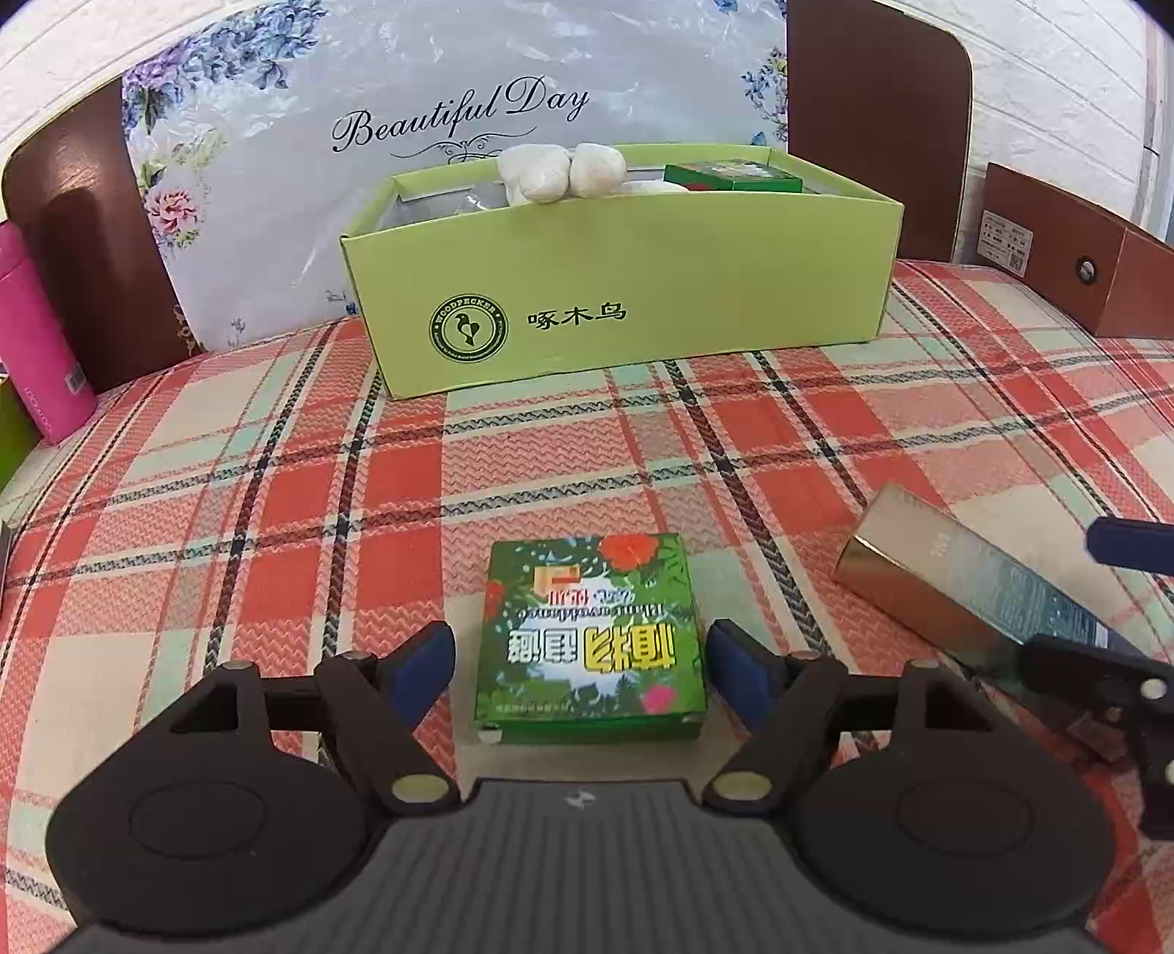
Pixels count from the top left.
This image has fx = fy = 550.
Of the small green carton at (588,634) and the lime-green storage box at (486,296), the camera is closer to the small green carton.
In reality, the small green carton at (588,634) is 6 centimetres wide.
